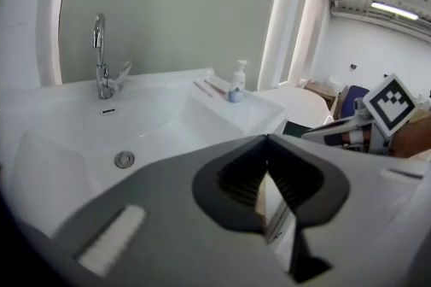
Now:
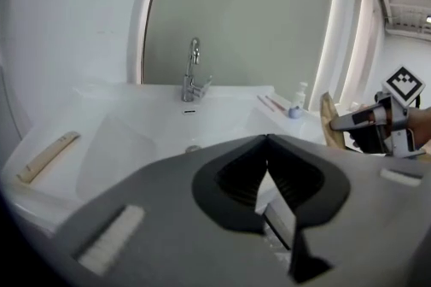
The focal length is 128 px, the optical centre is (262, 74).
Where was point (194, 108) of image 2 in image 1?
[113, 106]
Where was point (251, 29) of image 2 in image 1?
[184, 4]
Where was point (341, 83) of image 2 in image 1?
[288, 63]
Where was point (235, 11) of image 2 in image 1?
out of view
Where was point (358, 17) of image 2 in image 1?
out of view
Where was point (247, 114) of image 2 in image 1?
[182, 104]
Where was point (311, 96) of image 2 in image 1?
[258, 78]
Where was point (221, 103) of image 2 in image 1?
[147, 96]
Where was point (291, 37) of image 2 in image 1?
[233, 14]
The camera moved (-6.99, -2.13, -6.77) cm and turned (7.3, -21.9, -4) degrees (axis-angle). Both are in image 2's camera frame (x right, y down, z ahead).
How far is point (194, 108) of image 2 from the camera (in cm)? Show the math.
Same point in image 1: (113, 106)
Lens distortion: too large to triangulate
Depth ≈ 46.3 cm
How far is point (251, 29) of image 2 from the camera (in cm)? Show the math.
Same point in image 1: (184, 4)
Lens distortion: too large to triangulate
Depth ≈ 79.0 cm
